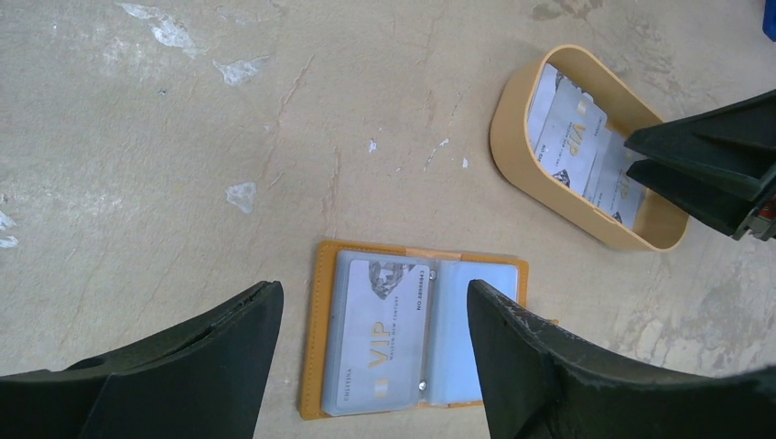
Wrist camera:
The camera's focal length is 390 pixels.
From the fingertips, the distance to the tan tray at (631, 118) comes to 28.8 centimetres.
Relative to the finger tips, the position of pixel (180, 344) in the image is lower.
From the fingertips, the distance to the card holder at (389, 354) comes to 10.3 centimetres.
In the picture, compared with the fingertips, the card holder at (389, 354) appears lower.
